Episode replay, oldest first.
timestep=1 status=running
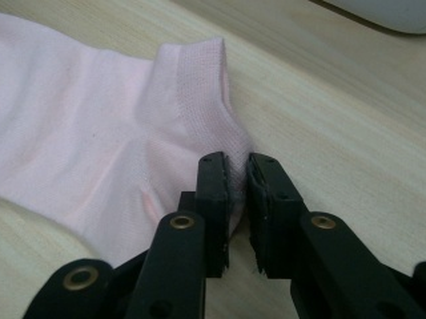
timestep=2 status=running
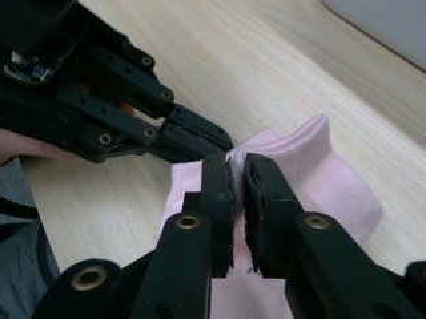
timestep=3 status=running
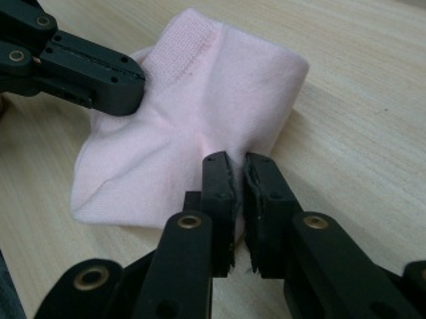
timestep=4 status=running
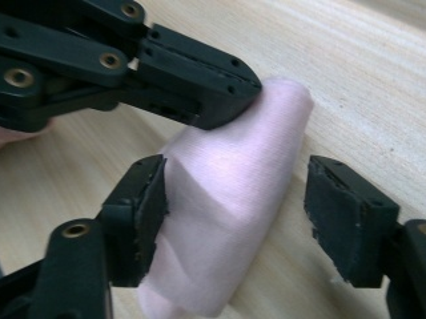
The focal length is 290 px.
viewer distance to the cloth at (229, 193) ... 96 mm
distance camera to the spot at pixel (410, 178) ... 105 mm
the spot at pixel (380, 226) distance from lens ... 62 mm
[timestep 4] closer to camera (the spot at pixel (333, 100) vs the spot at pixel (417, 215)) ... the spot at pixel (417, 215)
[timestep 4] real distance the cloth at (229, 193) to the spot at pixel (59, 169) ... 106 mm
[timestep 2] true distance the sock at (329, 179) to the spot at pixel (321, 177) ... 4 mm
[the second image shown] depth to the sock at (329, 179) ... 146 mm
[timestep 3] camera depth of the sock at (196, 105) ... 100 mm
